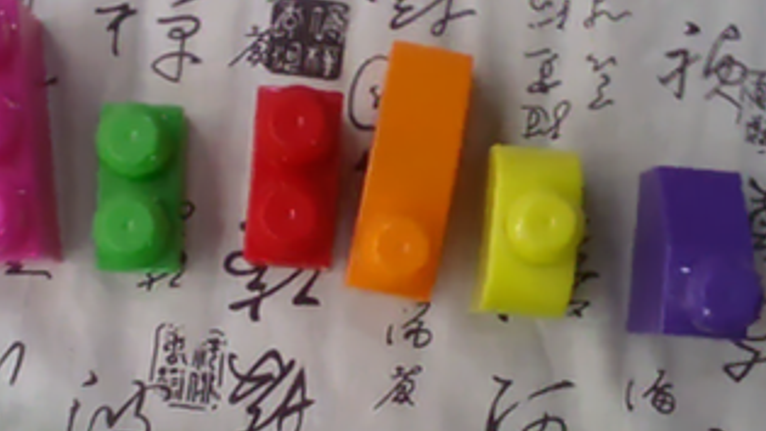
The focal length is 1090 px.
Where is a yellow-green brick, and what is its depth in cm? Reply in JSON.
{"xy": [536, 225], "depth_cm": 36.6}
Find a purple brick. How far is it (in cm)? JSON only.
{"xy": [696, 293], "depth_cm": 36.9}
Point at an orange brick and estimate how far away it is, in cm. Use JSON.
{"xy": [421, 120], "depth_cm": 38.9}
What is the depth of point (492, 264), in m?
0.383
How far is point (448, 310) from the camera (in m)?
0.420
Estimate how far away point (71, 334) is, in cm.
41.7
